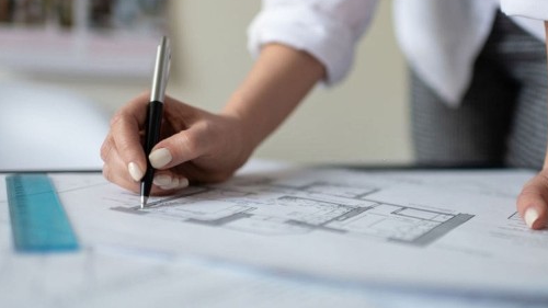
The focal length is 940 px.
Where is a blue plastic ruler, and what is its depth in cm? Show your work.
Position in the image: (37, 215)
Opposite edges: (16, 174), (56, 251)
Size in the image = √((56 - 16)² + (251 - 174)²) = 87 px
True size ≈ 6.0 cm
Depth = focal length · true size / size in the image = 940 · 6.0 / 87 = 64.8 cm
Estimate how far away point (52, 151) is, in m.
1.011
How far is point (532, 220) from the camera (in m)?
0.669
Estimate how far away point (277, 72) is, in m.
0.968
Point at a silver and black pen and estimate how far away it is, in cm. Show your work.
Position in the image: (155, 115)
Opposite edges: (141, 207), (166, 36)
Size in the image = √((166 - 141)² + (207 - 36)²) = 173 px
True size ≈ 14.4 cm
Depth = focal length · true size / size in the image = 940 · 14.4 / 173 = 78.2 cm
